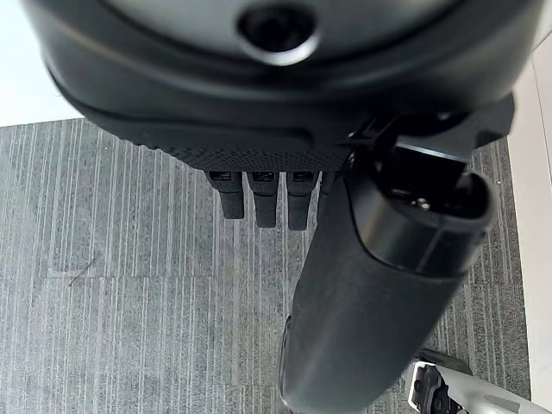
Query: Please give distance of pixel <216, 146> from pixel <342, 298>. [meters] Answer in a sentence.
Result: The segment joining pixel <216, 146> and pixel <342, 298> has a length of 0.050 m.
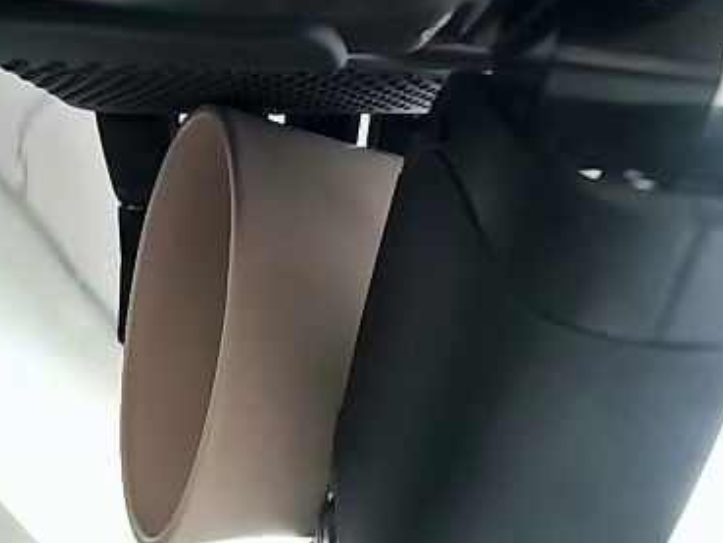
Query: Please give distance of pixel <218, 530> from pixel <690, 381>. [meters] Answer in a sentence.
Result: The segment joining pixel <218, 530> and pixel <690, 381> has a length of 0.070 m.
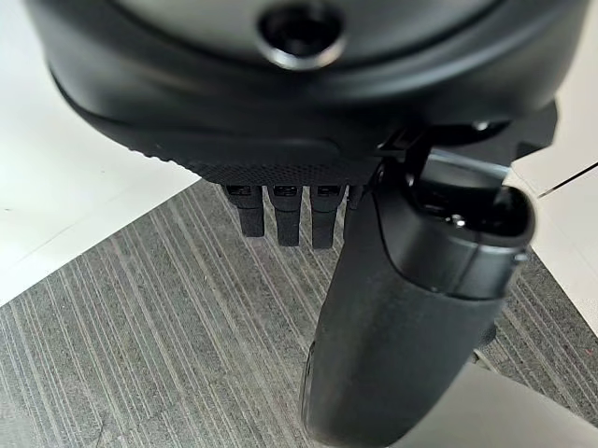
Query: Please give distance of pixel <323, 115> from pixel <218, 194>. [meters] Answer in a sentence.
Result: The segment joining pixel <323, 115> and pixel <218, 194> has a length of 0.579 m.
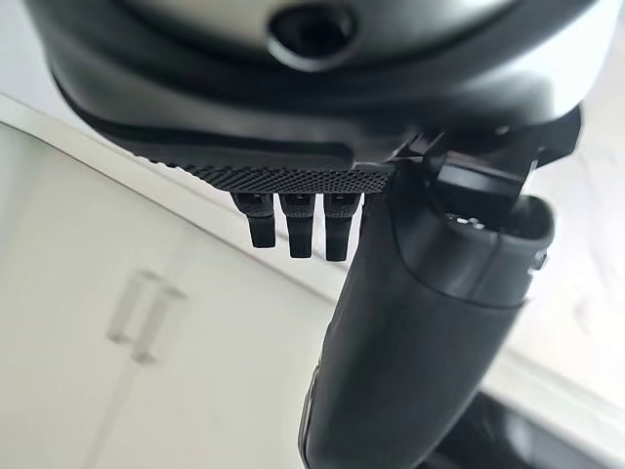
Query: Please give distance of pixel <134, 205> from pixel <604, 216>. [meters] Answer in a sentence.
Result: The segment joining pixel <134, 205> and pixel <604, 216> has a length of 0.718 m.
